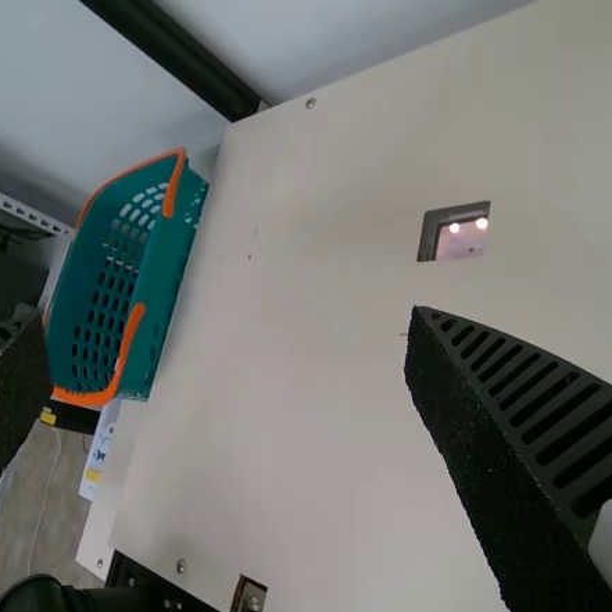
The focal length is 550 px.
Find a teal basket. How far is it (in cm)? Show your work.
Position in the image: (114, 299)
Edge pixels: (84, 406), (154, 159)
Apparent size = √((154 − 84)² + (406 − 159)²) = 257 px
Actual size ≈ 39.5 cm
Distance from the camera = focal length × actual size / apparent size = 550 × 39.5 / 257 = 84.5 cm
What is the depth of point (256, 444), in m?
0.56
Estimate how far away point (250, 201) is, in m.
0.70
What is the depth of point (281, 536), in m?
0.50
